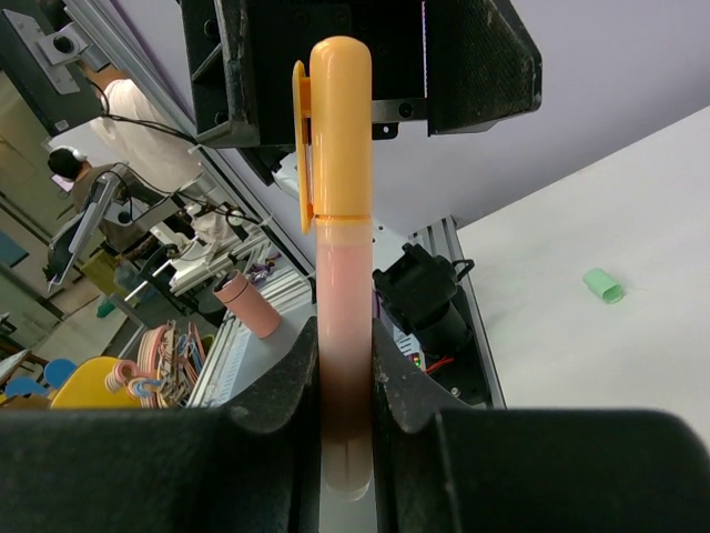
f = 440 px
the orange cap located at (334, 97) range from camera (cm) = 9.2
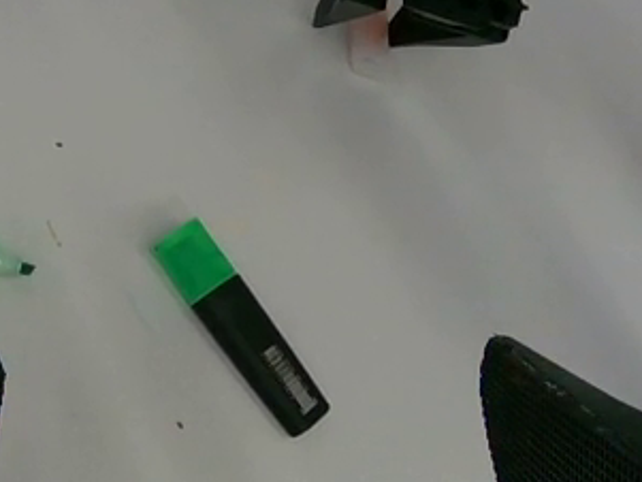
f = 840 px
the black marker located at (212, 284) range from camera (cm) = 36.6
